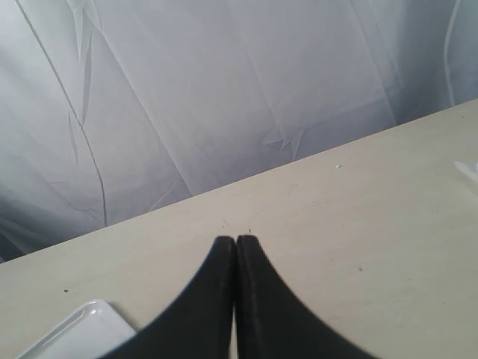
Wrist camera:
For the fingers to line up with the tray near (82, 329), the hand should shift 0.195 metres to the left.
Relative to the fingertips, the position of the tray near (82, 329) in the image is lower.
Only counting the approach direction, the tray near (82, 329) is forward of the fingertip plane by 0.271 metres.
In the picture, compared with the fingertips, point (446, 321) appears lower.
